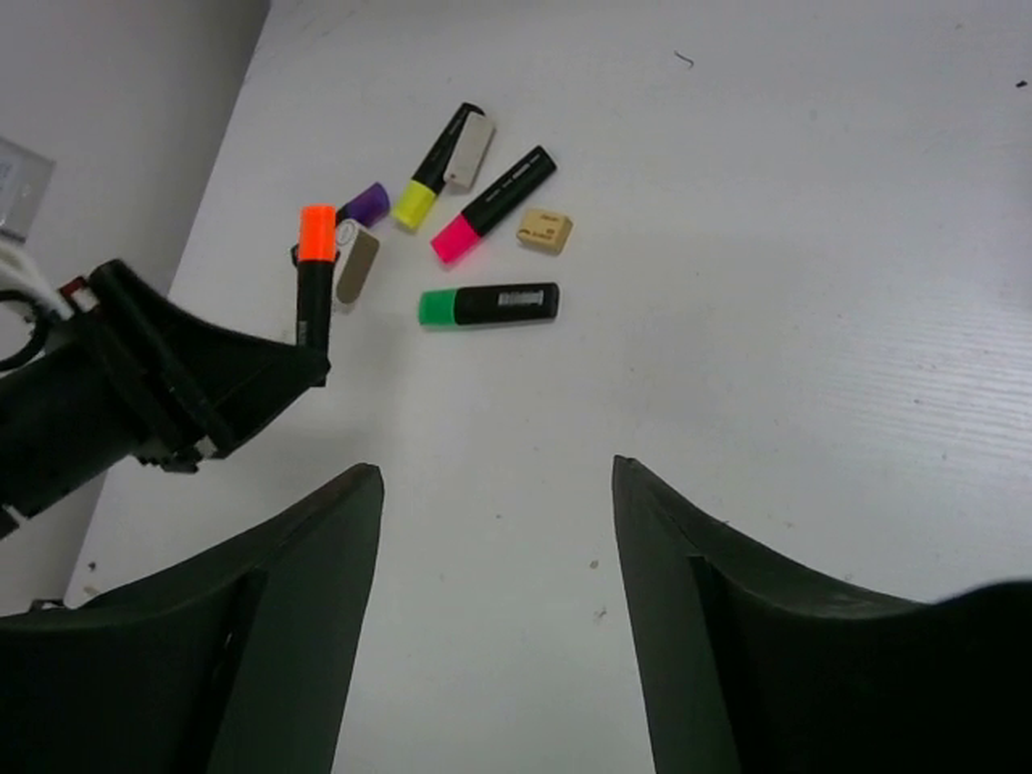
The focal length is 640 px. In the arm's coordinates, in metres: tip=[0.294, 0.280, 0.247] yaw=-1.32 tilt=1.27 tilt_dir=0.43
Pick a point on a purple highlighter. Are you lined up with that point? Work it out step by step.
Purple highlighter: at (368, 203)
Where the gripper would land if lowered vertically: (725, 553)
Error right in the image ≈ -0.240 m
Error up in the image ≈ 0.283 m
Image right, in the arm's axes = (cos(yaw), sin(yaw)) = (cos(-1.32), sin(-1.32)) = (0.248, -0.969)
Image up, in the arm's axes = (-sin(yaw), cos(yaw)) = (0.969, 0.248)
Move = error right × image right + error up × image up = -0.240 × (0.248, -0.969) + 0.283 × (0.969, 0.248) = (0.215, 0.303) m
Goal = tip + move = (0.294, 0.280) + (0.215, 0.303) = (0.509, 0.583) m
Length of the move = √(0.215² + 0.303²) = 0.372 m
Lined up (within 0.02 m)? 0.372 ≥ 0.02, so no
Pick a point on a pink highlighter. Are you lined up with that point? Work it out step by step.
Pink highlighter: at (492, 207)
Where the gripper would land if lowered vertically: (725, 553)
Error right in the image ≈ -0.126 m
Error up in the image ≈ 0.241 m
Image right, in the arm's axes = (cos(yaw), sin(yaw)) = (cos(-1.32), sin(-1.32)) = (0.248, -0.969)
Image up, in the arm's axes = (-sin(yaw), cos(yaw)) = (0.969, 0.248)
Move = error right × image right + error up × image up = -0.126 × (0.248, -0.969) + 0.241 × (0.969, 0.248) = (0.202, 0.182) m
Goal = tip + move = (0.294, 0.280) + (0.202, 0.182) = (0.496, 0.462) m
Length of the move = √(0.202² + 0.182²) = 0.272 m
Lined up (within 0.02 m)? 0.272 ≥ 0.02, so no
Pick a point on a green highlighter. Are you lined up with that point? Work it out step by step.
Green highlighter: at (484, 303)
Where the gripper would land if lowered vertically: (725, 553)
Error right in the image ≈ -0.134 m
Error up in the image ≈ 0.169 m
Image right, in the arm's axes = (cos(yaw), sin(yaw)) = (cos(-1.32), sin(-1.32)) = (0.248, -0.969)
Image up, in the arm's axes = (-sin(yaw), cos(yaw)) = (0.969, 0.248)
Move = error right × image right + error up × image up = -0.134 × (0.248, -0.969) + 0.169 × (0.969, 0.248) = (0.131, 0.172) m
Goal = tip + move = (0.294, 0.280) + (0.131, 0.172) = (0.425, 0.452) m
Length of the move = √(0.131² + 0.172²) = 0.216 m
Lined up (within 0.02 m)? 0.216 ≥ 0.02, so no
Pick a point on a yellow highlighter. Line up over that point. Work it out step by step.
Yellow highlighter: at (436, 170)
Where the gripper would land if lowered vertically: (725, 553)
Error right in the image ≈ -0.175 m
Error up in the image ≈ 0.291 m
Image right, in the arm's axes = (cos(yaw), sin(yaw)) = (cos(-1.32), sin(-1.32)) = (0.248, -0.969)
Image up, in the arm's axes = (-sin(yaw), cos(yaw)) = (0.969, 0.248)
Move = error right × image right + error up × image up = -0.175 × (0.248, -0.969) + 0.291 × (0.969, 0.248) = (0.239, 0.242) m
Goal = tip + move = (0.294, 0.280) + (0.239, 0.242) = (0.533, 0.522) m
Length of the move = √(0.239² + 0.242²) = 0.340 m
Lined up before the move (within 0.02 m)? 0.340 ≥ 0.02, so no
